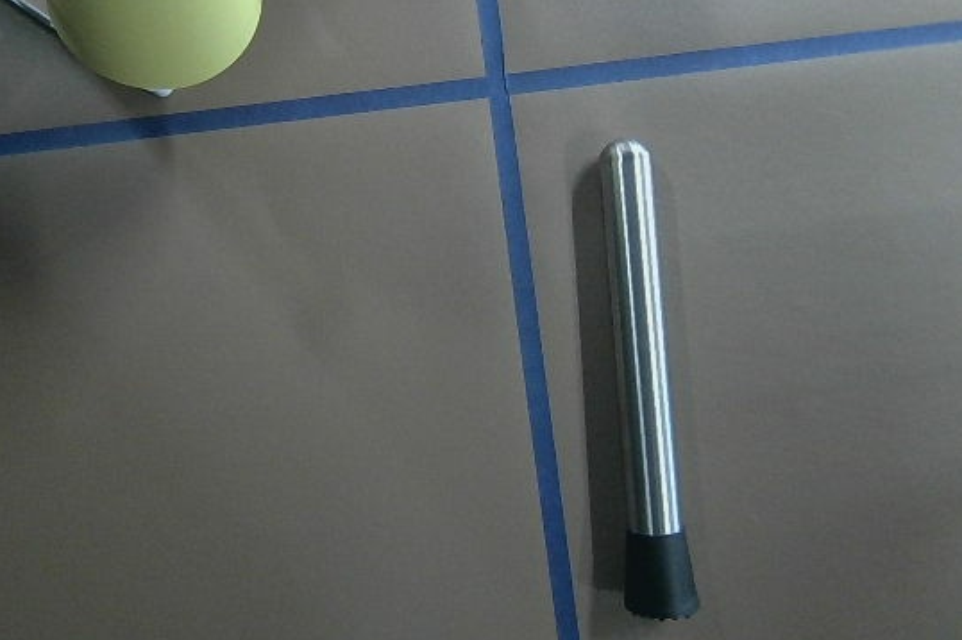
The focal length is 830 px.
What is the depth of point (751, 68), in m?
0.39
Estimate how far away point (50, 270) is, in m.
0.38
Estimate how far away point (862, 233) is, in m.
0.39
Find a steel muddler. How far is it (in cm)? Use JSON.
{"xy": [639, 403], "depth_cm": 36.5}
